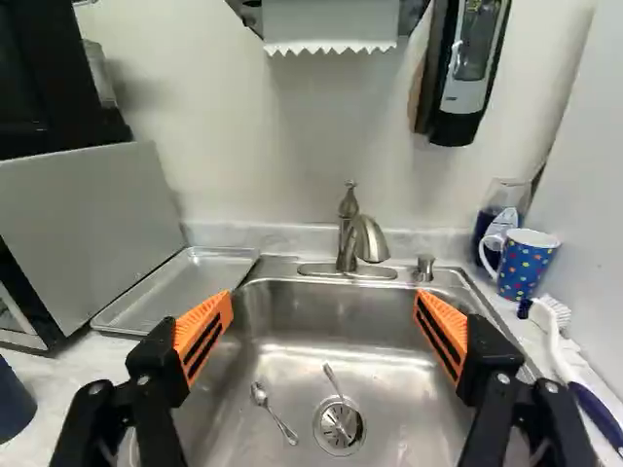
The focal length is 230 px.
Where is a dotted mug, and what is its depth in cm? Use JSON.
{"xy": [529, 252], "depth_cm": 44.1}
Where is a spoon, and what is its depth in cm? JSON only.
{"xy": [258, 393], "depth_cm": 52.2}
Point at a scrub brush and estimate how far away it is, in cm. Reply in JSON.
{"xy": [550, 315], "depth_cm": 40.7}
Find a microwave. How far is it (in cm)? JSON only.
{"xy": [65, 102], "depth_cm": 38.2}
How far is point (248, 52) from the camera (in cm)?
50.6
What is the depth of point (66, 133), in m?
0.392
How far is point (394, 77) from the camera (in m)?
0.502
